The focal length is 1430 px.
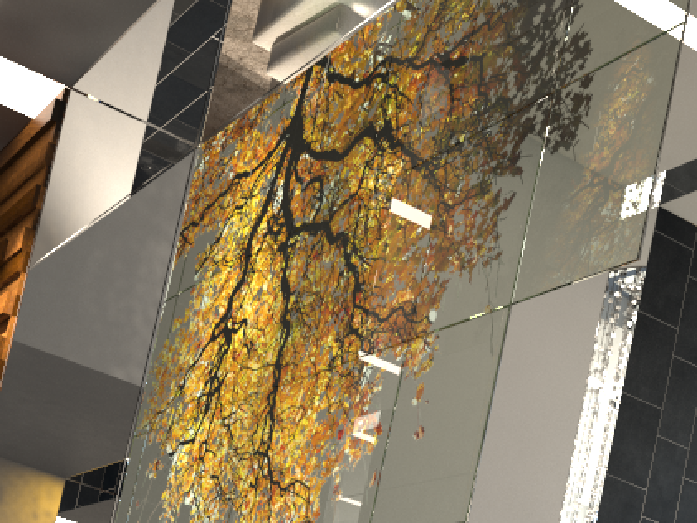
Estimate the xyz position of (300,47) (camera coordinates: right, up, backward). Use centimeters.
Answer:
(-9, 37, -287)

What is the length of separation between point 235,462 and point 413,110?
122cm

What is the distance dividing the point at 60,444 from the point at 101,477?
0.11 meters

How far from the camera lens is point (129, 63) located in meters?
3.05

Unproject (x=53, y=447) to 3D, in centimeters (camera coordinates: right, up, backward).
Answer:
(-61, -37, -297)

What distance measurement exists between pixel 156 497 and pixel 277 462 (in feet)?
3.03

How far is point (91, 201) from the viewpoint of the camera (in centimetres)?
315

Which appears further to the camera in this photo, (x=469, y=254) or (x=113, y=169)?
(x=469, y=254)

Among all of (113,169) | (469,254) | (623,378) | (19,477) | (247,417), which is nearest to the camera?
(19,477)

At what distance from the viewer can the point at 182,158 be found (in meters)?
3.30

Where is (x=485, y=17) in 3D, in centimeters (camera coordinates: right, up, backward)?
(38, 64, -444)

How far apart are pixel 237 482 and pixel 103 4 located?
7.20ft

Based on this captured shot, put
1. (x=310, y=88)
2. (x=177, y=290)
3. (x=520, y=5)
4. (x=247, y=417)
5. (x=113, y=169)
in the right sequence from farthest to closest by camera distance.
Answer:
(x=177, y=290)
(x=310, y=88)
(x=247, y=417)
(x=520, y=5)
(x=113, y=169)

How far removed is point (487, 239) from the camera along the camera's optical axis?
397cm

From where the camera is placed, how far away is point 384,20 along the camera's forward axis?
5.02 meters

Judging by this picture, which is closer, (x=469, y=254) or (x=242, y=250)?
(x=469, y=254)

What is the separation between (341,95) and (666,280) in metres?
5.44

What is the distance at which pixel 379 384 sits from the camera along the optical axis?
4.17 m

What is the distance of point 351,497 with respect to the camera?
4058 millimetres

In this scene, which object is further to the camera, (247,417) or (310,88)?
(310,88)

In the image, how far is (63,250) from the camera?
10.1ft

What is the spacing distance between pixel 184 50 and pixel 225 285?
8.19 ft

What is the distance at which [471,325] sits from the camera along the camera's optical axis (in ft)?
12.7
